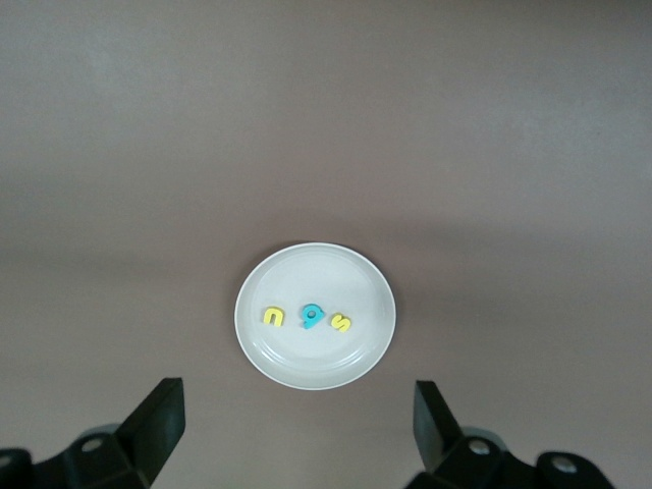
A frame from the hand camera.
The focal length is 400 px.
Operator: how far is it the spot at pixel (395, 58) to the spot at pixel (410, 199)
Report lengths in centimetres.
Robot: approx. 15.8 cm
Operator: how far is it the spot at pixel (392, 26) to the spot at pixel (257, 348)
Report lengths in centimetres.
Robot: approx. 41.0 cm
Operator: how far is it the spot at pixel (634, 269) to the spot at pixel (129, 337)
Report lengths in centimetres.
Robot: approx. 66.1 cm
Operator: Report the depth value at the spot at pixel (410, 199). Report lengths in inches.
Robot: approx. 18.7 in
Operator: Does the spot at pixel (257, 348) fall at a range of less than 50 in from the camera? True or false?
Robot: true
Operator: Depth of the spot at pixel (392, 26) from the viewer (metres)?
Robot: approx. 0.426 m
